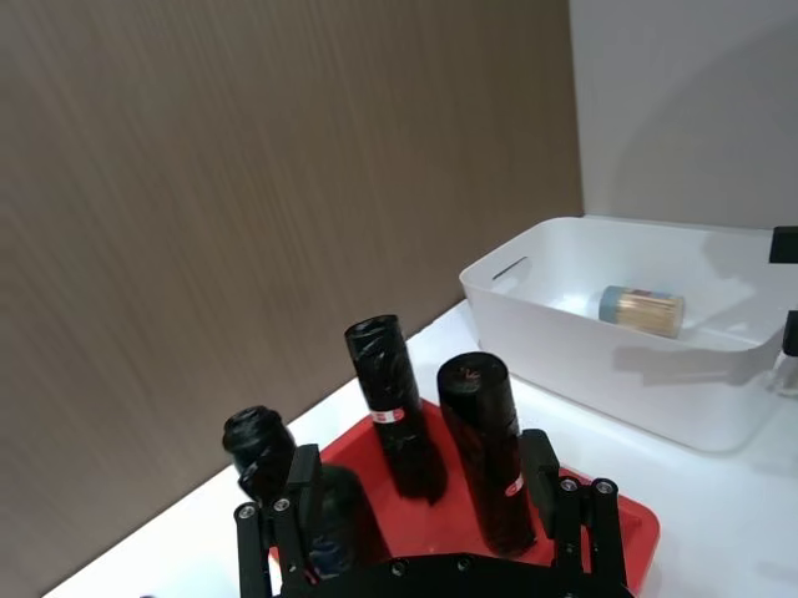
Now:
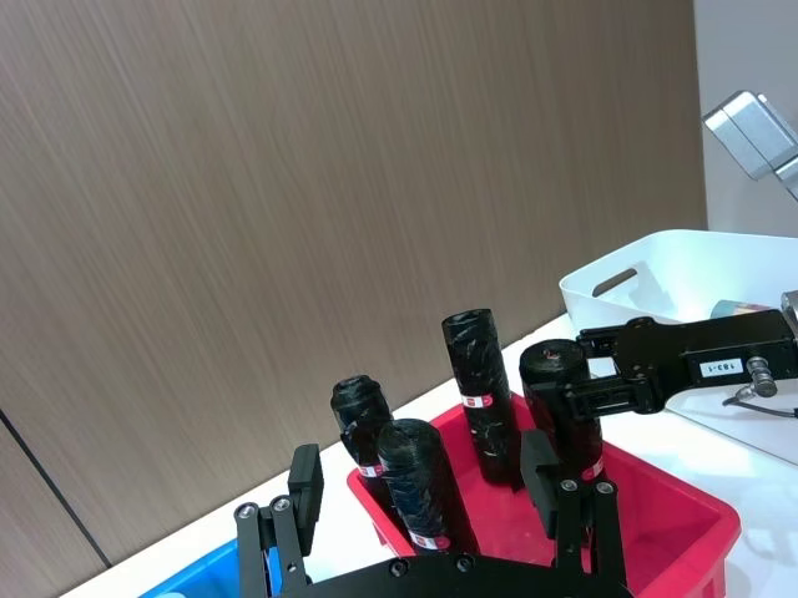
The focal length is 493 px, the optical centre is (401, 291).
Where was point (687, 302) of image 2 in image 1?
[575, 287]
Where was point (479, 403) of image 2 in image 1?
[390, 417]
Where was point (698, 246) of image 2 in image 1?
[584, 235]
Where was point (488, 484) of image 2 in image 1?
[402, 498]
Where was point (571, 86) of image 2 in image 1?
[461, 69]
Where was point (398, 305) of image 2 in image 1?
[290, 308]
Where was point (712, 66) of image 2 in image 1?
[586, 56]
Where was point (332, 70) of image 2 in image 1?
[198, 38]
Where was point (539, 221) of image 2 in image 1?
[433, 209]
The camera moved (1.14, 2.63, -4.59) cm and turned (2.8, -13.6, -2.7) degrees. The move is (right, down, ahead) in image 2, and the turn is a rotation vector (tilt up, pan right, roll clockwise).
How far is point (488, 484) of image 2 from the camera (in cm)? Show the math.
In image 1: (402, 498)
Lens distortion: small
Corrected for the turn = (402, 498) rotated by (-2.8, 13.6, 2.7) degrees = (512, 536)
Disparity in y = 536 - 484 = 52 px
Pixels from centre = 536 - 291 = 245 px
Depth = (focal length * move down - pixels from centre * move ahead) / disparity = (493 * 2.63 - 245 * (-4.59)) / 52 = (1296.59 - (-1124.55)) / 52 = 2421.14 / 52 = 46.6 cm
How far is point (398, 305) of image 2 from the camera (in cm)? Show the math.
In image 1: (290, 308)
Lens distortion: small
Corrected for the turn = (290, 308) rotated by (-2.8, 13.6, 2.7) degrees = (407, 329)
Disparity in y = 329 - 305 = 24 px
Pixels from centre = 329 - 291 = 38 px
Depth = (focal length * move down - pixels from centre * move ahead) / disparity = (493 * 2.63 - 38 * (-4.59)) / 24 = (1296.59 - (-174.42)) / 24 = 1471.01 / 24 = 61.3 cm
